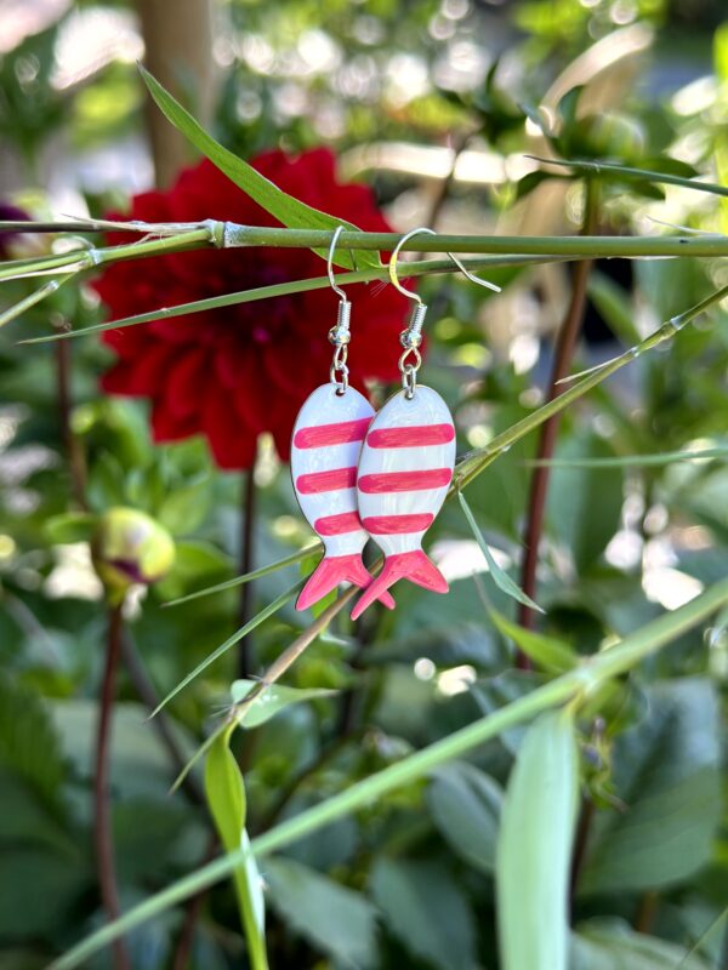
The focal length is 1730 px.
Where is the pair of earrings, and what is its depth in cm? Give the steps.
Location: (371, 462)
Opposite edges: (353, 618), (408, 233)
Span in the image = √((408 - 353)² + (618 - 233)²) = 389 px
True span ≈ 5.7 cm
Depth = focal length · true span / span in the image = 1730 · 5.7 / 389 = 25.3 cm
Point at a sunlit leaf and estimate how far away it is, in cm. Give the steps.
Location: (254, 178)
Opposite edges: (140, 69), (377, 266)
Span in the image = √((377 - 140)² + (266 - 69)²) = 308 px
True span ≈ 4.1 cm
Depth = focal length · true span / span in the image = 1730 · 4.1 / 308 = 23.0 cm
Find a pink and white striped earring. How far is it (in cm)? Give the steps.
Location: (407, 462)
Opposite edges: (359, 615), (428, 229)
Span in the image = √((428 - 359)² + (615 - 229)²) = 392 px
True span ≈ 5.7 cm
Depth = focal length · true span / span in the image = 1730 · 5.7 / 392 = 25.2 cm
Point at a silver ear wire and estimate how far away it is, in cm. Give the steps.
Location: (340, 325)
Opposite edges: (336, 227), (341, 393)
Span in the image = √((341 - 336)² + (393 - 227)²) = 166 px
True span ≈ 2.5 cm
Depth = focal length · true span / span in the image = 1730 · 2.5 / 166 = 26.1 cm
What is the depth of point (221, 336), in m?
0.345
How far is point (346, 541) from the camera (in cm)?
25.4
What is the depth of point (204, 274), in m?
0.347
